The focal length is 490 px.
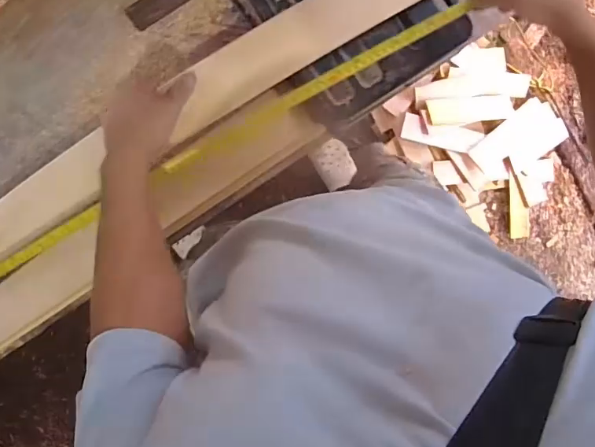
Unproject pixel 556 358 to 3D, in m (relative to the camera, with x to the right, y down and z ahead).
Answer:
(0.121, 0.068, 0.200)

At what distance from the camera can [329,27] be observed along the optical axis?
0.57 m

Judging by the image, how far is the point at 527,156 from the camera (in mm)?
1353

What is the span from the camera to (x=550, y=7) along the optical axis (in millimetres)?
416

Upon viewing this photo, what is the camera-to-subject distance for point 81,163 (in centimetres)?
56.3

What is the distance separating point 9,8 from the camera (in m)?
0.61

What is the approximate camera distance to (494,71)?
1276 mm

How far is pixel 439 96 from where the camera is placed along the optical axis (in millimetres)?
1260

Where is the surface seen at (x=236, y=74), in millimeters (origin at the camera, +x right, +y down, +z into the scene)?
(-75, -182, 570)

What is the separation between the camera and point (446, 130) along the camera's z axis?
1301 mm

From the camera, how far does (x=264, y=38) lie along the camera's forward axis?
564 millimetres
